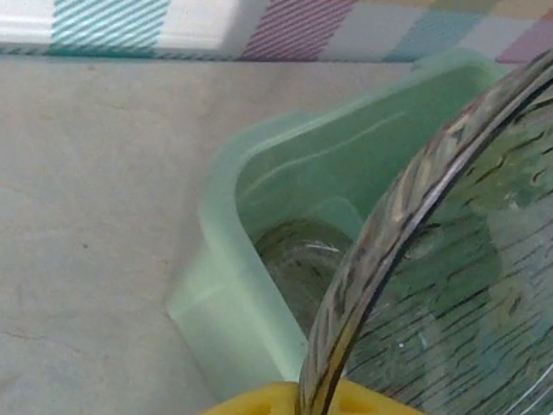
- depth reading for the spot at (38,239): 39.7cm
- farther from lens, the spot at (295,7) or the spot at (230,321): the spot at (295,7)
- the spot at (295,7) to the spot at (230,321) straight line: 31.3cm
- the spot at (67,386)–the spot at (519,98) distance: 36.4cm
